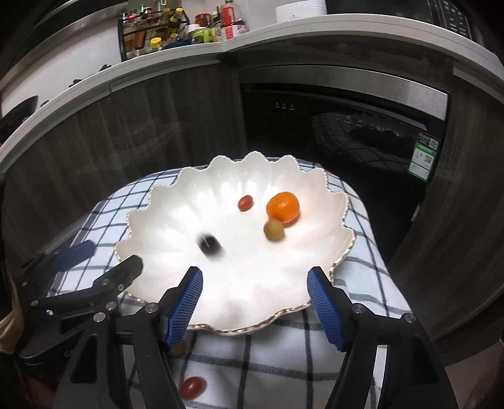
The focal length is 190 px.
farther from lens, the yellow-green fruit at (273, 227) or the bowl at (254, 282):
the yellow-green fruit
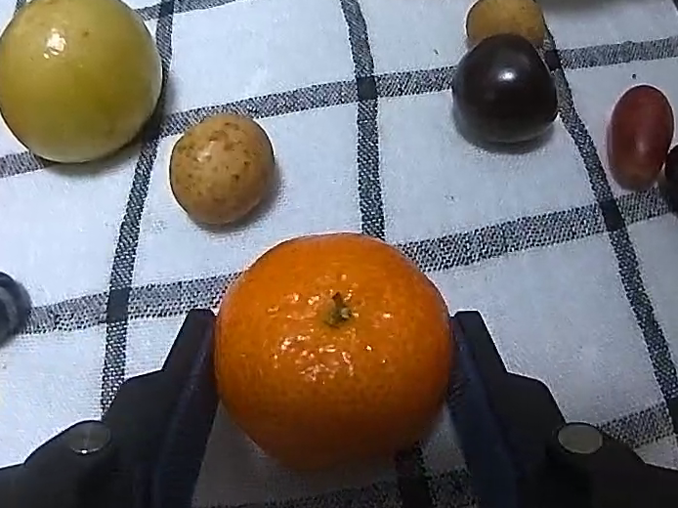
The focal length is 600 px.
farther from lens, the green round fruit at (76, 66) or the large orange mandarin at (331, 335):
the green round fruit
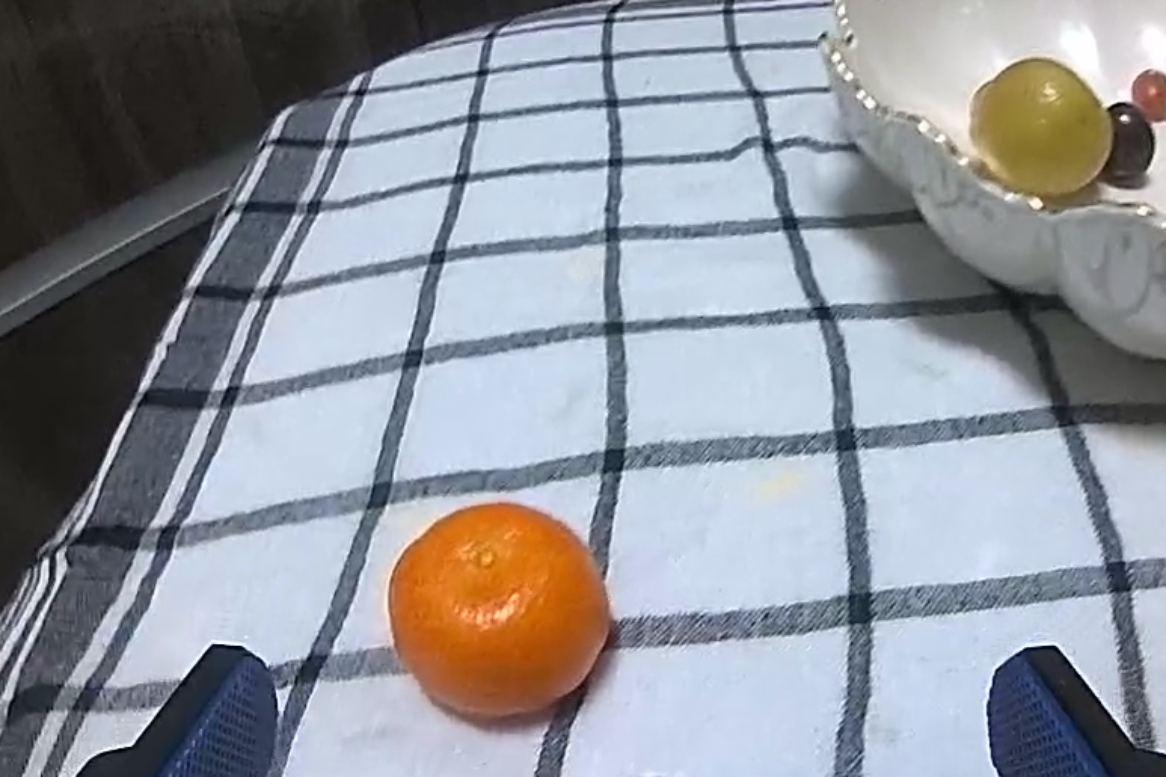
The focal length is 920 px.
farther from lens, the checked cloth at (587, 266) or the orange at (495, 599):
the checked cloth
